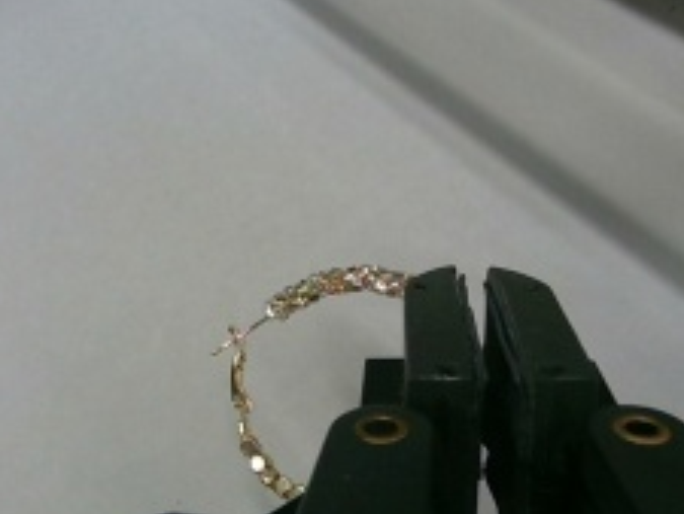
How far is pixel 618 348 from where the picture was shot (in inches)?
5.36

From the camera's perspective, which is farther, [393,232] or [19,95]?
[19,95]

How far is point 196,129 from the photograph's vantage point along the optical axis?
7.73 inches

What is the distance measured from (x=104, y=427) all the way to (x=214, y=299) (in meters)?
0.037

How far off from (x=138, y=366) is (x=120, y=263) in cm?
3.1

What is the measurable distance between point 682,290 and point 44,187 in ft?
0.558

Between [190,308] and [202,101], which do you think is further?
[202,101]

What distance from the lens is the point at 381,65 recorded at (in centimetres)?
19.7

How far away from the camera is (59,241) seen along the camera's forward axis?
183 mm

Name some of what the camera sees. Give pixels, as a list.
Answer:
- thin gold hoop (256,372)

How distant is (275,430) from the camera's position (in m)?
0.142

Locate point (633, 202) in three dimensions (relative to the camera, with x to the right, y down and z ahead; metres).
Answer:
(0.071, -0.013, 0.155)

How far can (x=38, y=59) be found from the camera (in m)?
0.228

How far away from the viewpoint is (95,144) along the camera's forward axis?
0.201 meters

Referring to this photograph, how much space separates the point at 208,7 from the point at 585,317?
161 mm

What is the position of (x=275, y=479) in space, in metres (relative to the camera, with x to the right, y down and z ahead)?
(-0.013, 0.045, 0.135)

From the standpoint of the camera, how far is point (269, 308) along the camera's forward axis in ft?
0.508
